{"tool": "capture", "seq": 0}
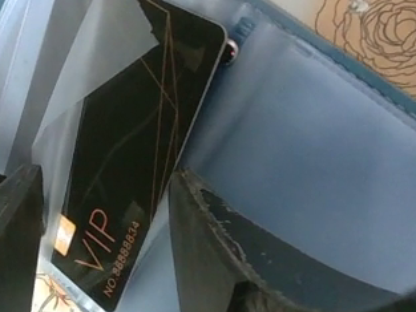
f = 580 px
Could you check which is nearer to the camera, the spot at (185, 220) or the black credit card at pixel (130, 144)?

the spot at (185, 220)

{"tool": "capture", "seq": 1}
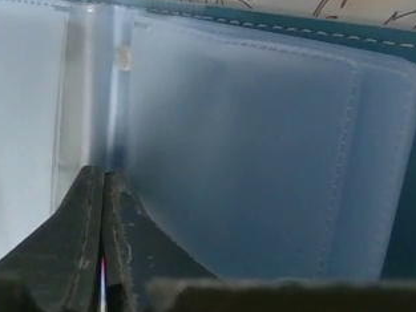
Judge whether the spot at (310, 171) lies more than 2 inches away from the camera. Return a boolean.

true

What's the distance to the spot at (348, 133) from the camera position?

4.8 inches

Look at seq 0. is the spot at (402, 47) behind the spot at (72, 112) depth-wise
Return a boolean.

false

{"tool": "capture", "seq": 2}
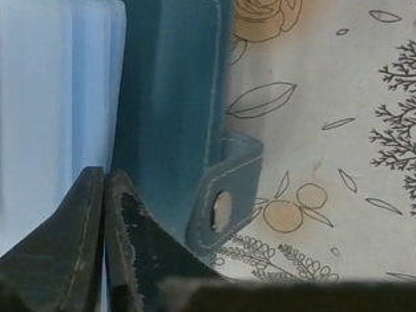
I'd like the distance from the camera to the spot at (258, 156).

6.9 inches

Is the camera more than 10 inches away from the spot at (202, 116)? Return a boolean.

false

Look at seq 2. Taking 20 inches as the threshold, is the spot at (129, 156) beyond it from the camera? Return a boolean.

false

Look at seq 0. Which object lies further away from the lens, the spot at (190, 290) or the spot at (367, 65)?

the spot at (367, 65)

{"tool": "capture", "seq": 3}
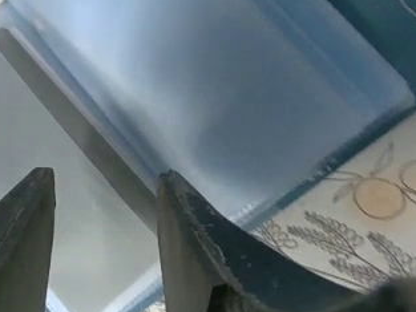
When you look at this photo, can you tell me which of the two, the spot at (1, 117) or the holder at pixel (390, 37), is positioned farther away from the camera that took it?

the spot at (1, 117)

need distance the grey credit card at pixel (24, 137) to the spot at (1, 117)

0.4 inches

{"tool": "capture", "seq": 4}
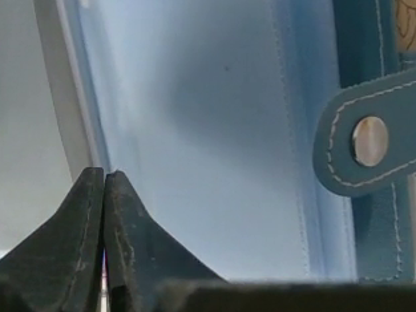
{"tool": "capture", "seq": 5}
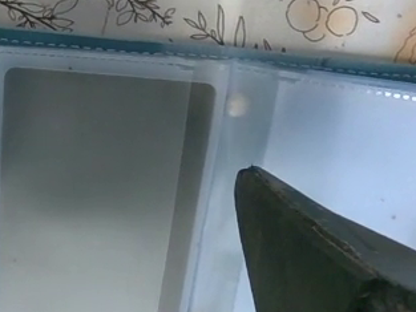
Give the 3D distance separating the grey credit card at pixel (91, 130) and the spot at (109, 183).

0.7 inches

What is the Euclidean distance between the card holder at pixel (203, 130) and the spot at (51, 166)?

1.7 inches

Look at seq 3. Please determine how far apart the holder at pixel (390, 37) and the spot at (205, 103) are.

1.7 inches

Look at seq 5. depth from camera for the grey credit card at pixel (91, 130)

5.9 inches

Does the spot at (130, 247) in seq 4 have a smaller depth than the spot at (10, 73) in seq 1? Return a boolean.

true

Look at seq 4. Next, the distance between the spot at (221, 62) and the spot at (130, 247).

2.7 inches

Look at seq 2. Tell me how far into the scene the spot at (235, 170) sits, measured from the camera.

6.7 inches

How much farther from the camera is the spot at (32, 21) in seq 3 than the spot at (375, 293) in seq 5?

3.2 inches

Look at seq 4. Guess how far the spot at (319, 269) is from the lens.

6.2 inches

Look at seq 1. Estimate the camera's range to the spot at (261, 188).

5.1 inches

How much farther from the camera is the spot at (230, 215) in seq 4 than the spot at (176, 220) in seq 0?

1.3 inches

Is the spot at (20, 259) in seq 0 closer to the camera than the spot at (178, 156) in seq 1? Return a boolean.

true

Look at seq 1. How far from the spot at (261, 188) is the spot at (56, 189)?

2.3 inches

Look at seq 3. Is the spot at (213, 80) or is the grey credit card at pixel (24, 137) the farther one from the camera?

the grey credit card at pixel (24, 137)

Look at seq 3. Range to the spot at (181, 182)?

5.2 inches

